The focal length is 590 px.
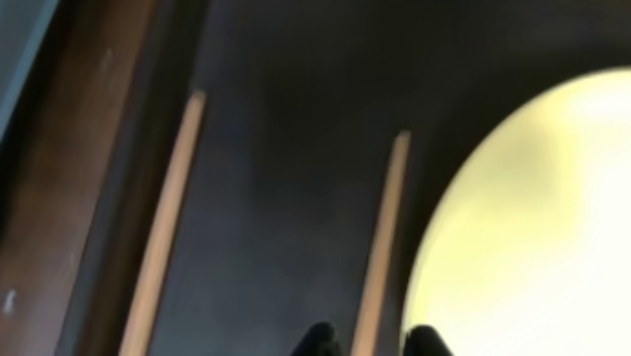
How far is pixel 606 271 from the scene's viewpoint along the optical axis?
0.690ft

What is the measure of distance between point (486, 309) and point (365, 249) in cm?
4.7

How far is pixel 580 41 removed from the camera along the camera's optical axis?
214 millimetres

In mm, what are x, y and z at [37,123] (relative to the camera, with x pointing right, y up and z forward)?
(-80, 16, 180)

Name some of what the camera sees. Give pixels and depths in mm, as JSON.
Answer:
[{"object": "chopstick", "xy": [382, 245], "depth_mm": 198}]

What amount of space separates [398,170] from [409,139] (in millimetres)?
11

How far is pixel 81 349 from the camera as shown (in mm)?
180

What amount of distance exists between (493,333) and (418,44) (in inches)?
4.03

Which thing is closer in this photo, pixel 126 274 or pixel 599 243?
pixel 126 274

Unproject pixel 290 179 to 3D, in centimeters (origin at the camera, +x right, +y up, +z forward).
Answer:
(-0.7, 0.0, 19.3)

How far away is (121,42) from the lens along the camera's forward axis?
0.606 ft

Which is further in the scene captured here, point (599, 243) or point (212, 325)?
point (599, 243)

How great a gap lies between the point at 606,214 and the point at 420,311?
81 millimetres

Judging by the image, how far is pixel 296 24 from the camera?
195mm

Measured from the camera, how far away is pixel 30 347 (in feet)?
0.585

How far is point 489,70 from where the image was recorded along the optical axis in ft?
0.680

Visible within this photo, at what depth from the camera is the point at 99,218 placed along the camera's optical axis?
182 millimetres
